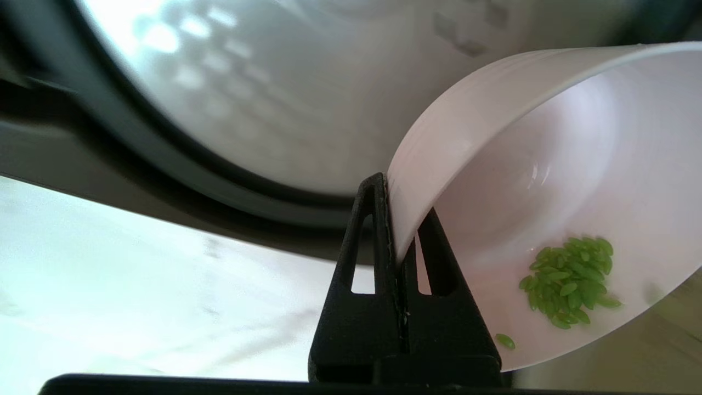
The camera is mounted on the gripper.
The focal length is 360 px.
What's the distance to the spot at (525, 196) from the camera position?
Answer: approximately 16.9 cm
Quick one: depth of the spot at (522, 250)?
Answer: approximately 17.8 cm
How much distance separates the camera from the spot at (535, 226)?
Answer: approximately 17.4 cm
